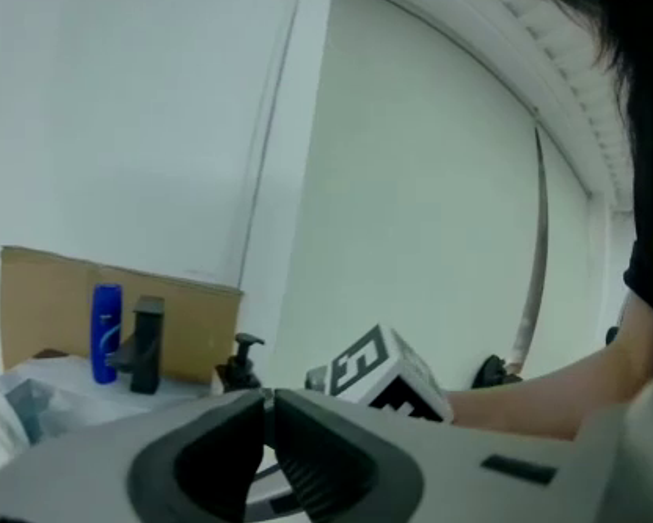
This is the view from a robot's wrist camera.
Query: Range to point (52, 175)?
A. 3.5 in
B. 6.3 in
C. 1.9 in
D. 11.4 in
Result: D
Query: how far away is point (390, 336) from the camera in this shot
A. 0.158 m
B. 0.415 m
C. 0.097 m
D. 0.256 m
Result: A
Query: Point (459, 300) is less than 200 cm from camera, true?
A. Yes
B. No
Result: A
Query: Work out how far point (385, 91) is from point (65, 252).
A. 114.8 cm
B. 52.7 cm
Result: A
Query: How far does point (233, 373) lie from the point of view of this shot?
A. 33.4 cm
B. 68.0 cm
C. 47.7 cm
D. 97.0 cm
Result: A
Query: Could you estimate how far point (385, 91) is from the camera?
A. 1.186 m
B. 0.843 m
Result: B
